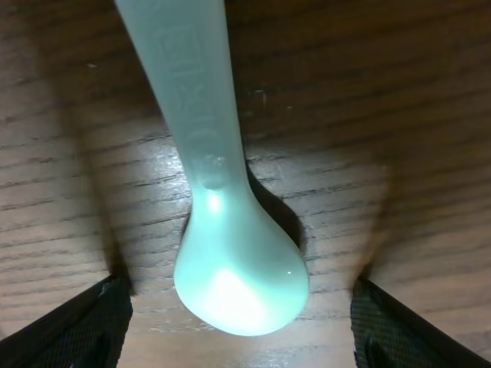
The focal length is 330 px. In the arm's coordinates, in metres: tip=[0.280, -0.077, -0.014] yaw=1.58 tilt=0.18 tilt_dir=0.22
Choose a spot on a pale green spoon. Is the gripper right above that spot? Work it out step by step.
Pale green spoon: at (241, 276)
Spot straight below the gripper: (234, 304)
Error right in the picture ≈ 0.002 m
Error up in the picture ≈ 0.021 m
Picture right, in the arm's axes = (cos(yaw), sin(yaw)) = (cos(1.58), sin(1.58)) = (-0.009, 1.000)
Picture up, in the arm's axes = (-sin(yaw), cos(yaw)) = (-1.000, -0.009)
Move = error right · picture right + error up · picture up = 0.002 · (-0.009, 1.000) + 0.021 · (-1.000, -0.009) = (-0.021, 0.002) m
Target = tip + move = (0.280, -0.077) + (-0.021, 0.002) = (0.259, -0.075) m
Length of the move = √((-0.021)² + 0.002²) = 0.021 m
Lined up (within 0.02 m)? 0.021 ≥ 0.02, so no
